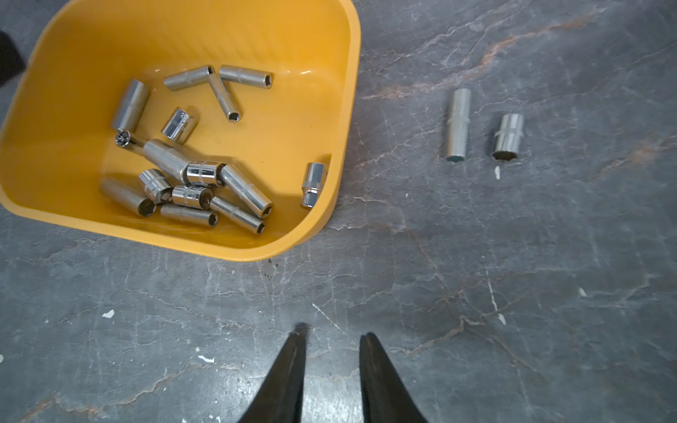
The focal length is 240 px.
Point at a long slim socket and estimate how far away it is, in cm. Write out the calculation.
Pixel: (248, 221)
Edges: (210, 200), (263, 229)
Size in the image = sqrt((263 - 210)^2 + (229 - 200)^2) = 60 px
Real size: about 4.8 cm
Distance = focal length * real size / size in the image = 240 * 4.8 / 60 = 19.2 cm
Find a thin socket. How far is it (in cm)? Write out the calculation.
Pixel: (123, 194)
Edges: (102, 182), (153, 212)
Size in the image = sqrt((153 - 102)^2 + (212 - 182)^2) = 59 px
Real size: about 5.1 cm
Distance = focal length * real size / size in the image = 240 * 5.1 / 59 = 20.7 cm
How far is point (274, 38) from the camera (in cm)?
18.4
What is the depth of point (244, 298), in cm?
18.1
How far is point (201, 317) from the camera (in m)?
0.184
